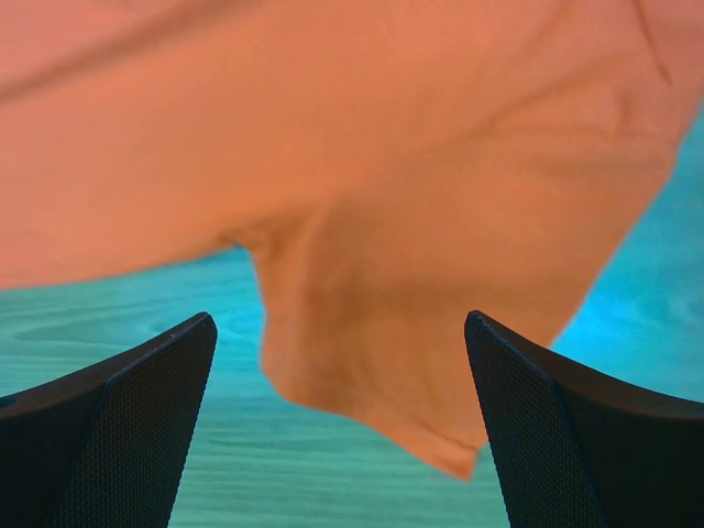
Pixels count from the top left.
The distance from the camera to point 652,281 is 20.6 centimeters.
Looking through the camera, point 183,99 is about 23.0 centimeters away.
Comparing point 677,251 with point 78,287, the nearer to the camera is point 677,251.
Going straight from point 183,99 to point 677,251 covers 26.0 centimeters.
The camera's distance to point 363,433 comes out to 24.5 centimeters.
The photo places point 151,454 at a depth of 10.3 centimeters.
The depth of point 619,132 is 19.8 centimeters.
